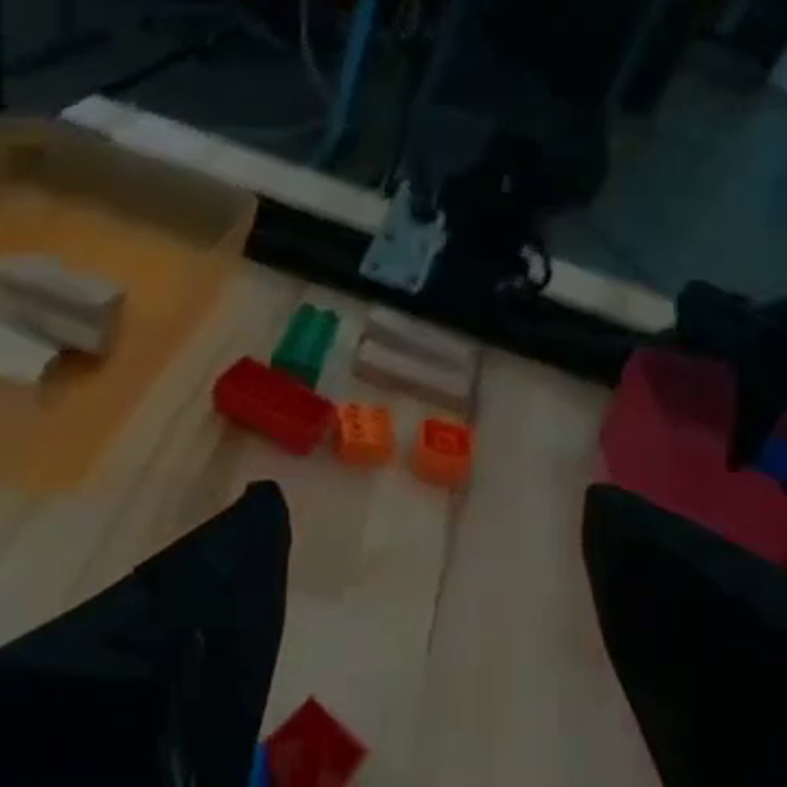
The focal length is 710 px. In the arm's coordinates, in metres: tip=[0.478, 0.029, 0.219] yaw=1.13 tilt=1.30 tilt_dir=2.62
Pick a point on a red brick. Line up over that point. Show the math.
Red brick: at (269, 405)
Spot straight below the gripper: below the picture
Gap right in the picture ≈ -0.028 m
Gap up in the picture ≈ 0.247 m
Picture right, in the arm's axes = (cos(yaw), sin(yaw)) = (cos(1.13), sin(1.13)) = (0.427, 0.904)
Picture up, in the arm's axes = (-sin(yaw), cos(yaw)) = (-0.904, 0.427)
Move = gap right × picture right + gap up × picture up = -0.028 × (0.427, 0.904) + 0.247 × (-0.904, 0.427) = (-0.235, 0.080) m
Target = tip + move = (0.478, 0.029) + (-0.235, 0.080) = (0.243, 0.109) m
Distance to move = √((-0.235)² + 0.080²) = 0.248 m
Lined up before the move (within 0.02 m)? 0.248 ≥ 0.02, so no
